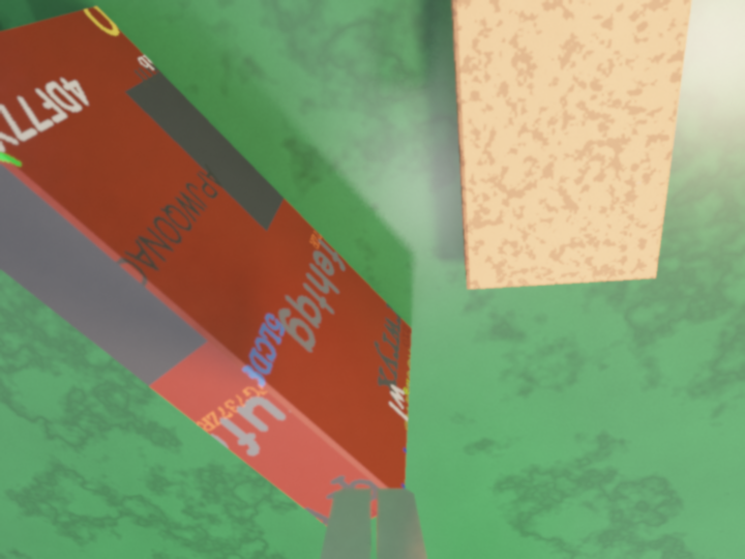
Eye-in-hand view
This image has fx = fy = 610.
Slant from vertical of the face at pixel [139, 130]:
0 degrees
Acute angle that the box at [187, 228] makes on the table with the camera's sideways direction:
49 degrees
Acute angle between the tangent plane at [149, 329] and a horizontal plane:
0 degrees
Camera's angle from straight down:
31 degrees
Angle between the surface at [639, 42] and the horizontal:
0 degrees
